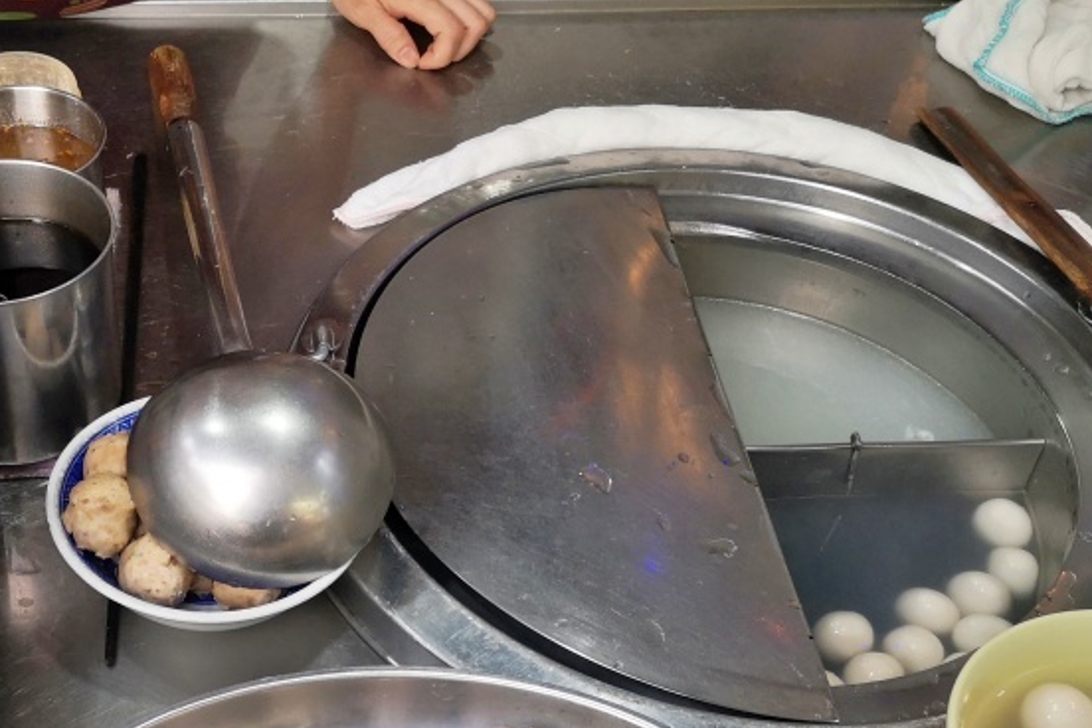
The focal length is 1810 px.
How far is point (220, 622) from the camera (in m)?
0.893
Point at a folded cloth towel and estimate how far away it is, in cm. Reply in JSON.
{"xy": [683, 135], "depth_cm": 119.3}
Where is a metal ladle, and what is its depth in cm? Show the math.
Position in the image: (250, 418)
Endpoints: (155, 50), (293, 584)
Size in the image = √((293 - 155)² + (584 - 50)²) = 552 px
True size ≈ 26.7 cm
Distance from the camera = focal length × true size / size in the image = 1810 × 26.7 / 552 = 87.5 cm
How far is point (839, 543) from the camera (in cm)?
112.0
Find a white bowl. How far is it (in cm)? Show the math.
Position in the image: (107, 568)
Endpoints: (52, 473), (250, 624)
Size in the image = √((250 - 52)² + (624 - 473)²) = 249 px
True size ≈ 12.4 cm
Distance from the camera = focal length × true size / size in the image = 1810 × 12.4 / 249 = 90.1 cm
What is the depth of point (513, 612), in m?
0.925
